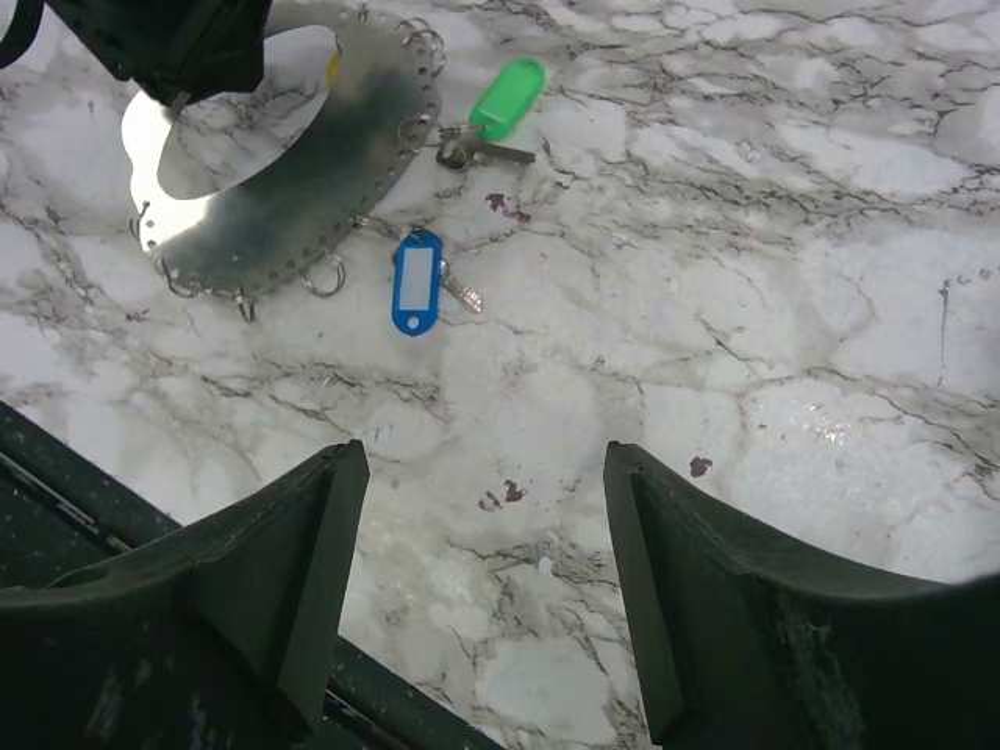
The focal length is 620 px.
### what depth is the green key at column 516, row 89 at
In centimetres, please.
29.1 centimetres.

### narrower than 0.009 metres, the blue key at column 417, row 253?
No.

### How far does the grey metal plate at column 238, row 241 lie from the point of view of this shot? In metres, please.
0.315 metres.

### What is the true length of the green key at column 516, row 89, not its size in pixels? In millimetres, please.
47 millimetres.

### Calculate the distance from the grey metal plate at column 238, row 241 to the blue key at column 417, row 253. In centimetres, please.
10.0 centimetres.

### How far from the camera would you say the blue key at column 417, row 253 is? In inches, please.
11.5 inches.

